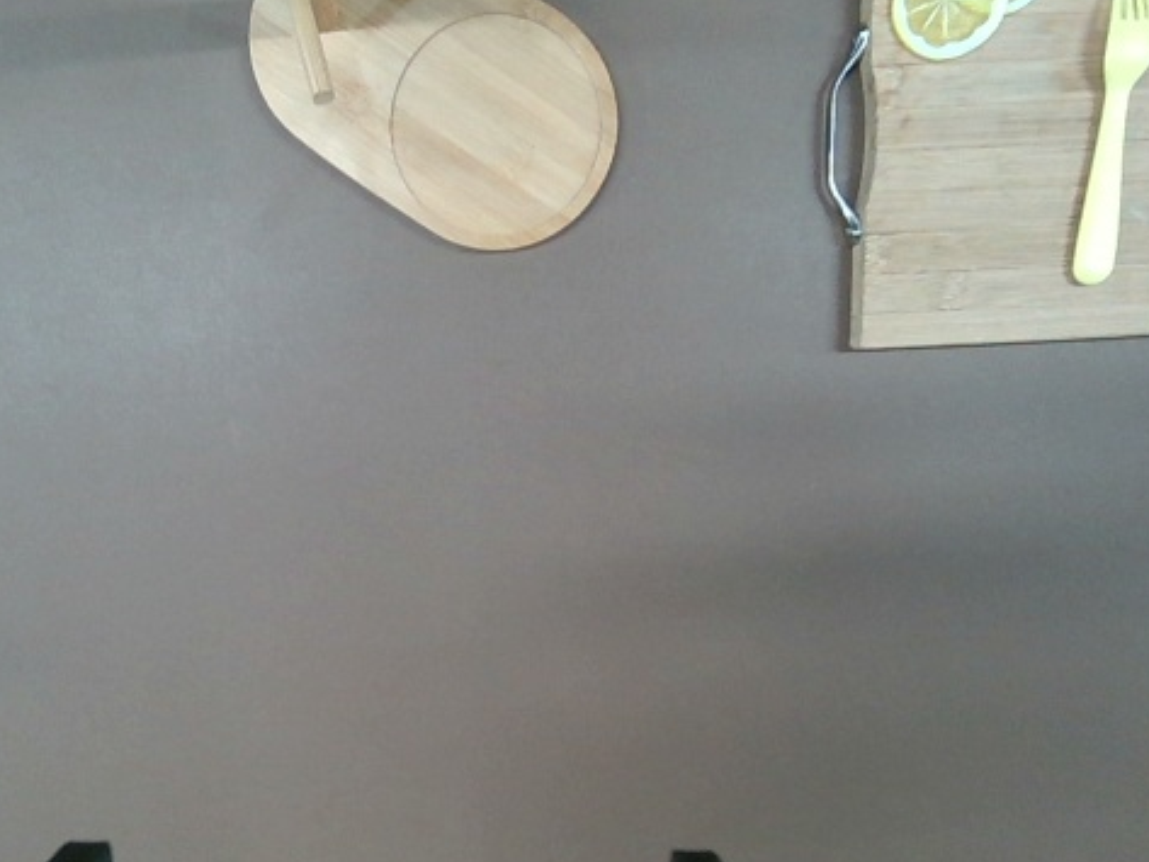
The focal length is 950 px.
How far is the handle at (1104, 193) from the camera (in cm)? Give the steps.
True size: about 10.2 cm
Edge pixels: (1090, 282), (1122, 90)
Apparent size = sqrt((1122 - 1090)^2 + (282 - 90)^2) = 195 px
Depth = focal length * true size / apparent size = 950 * 10.2 / 195 = 49.7 cm
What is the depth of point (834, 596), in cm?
59.8
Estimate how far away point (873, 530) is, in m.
0.589
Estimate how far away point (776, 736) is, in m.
0.617
